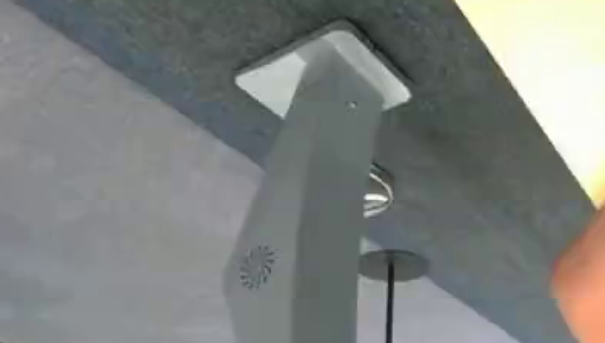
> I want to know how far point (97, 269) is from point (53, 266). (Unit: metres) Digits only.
0.18
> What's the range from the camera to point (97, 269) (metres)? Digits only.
2.68
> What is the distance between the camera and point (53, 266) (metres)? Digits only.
2.69
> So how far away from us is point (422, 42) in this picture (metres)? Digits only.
1.46
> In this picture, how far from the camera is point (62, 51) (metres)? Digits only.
1.59
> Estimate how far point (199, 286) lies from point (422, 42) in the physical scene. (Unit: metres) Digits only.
1.67
